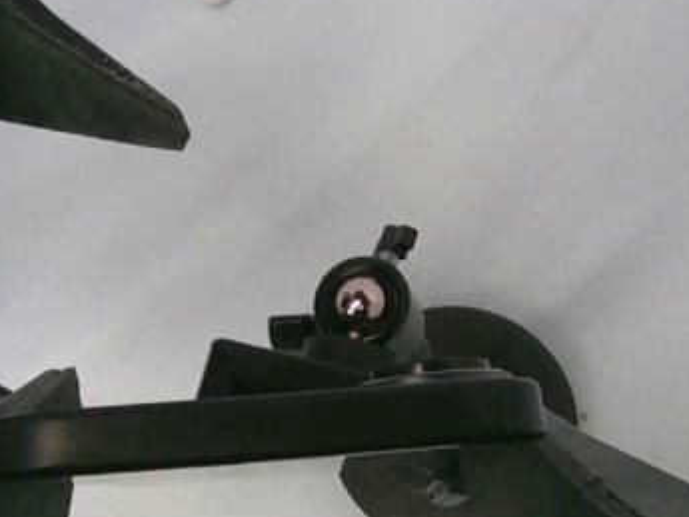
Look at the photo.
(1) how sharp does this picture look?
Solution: it's a bit soft and grainy, but the main shapes are still clear.
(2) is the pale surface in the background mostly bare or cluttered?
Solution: mostly bare
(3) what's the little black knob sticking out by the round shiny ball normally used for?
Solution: it's normally turned to tighten or loosen the joint.
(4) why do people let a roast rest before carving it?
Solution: resting helps the meat hold onto its juices when it's cut.
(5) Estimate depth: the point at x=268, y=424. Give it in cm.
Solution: 10.4
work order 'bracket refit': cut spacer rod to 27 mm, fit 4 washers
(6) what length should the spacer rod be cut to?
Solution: 27 mm
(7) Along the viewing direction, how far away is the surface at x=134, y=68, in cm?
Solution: 51.3
